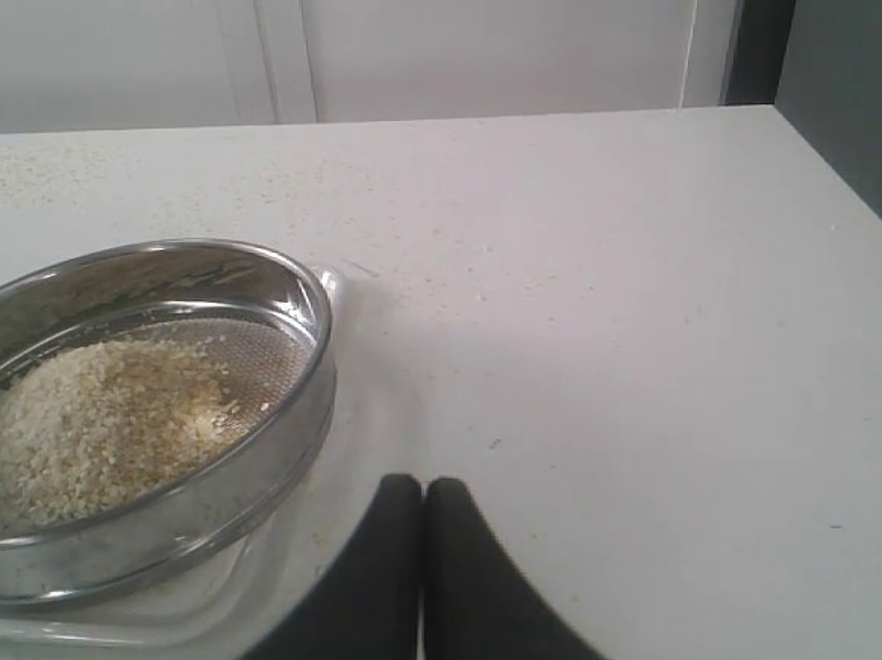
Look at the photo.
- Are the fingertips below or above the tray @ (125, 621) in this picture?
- above
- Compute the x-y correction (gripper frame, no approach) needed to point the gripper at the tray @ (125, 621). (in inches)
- 4.6 inches left / 5.6 inches down
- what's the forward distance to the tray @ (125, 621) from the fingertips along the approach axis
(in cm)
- 14.1 centimetres
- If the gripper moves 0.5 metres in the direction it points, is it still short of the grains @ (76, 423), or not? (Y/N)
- N
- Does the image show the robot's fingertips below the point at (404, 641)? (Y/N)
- N
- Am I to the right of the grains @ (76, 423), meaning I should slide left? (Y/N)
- Y
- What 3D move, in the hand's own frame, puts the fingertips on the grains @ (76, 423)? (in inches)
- 6.5 inches left / 3.9 inches down / 9.0 inches forward
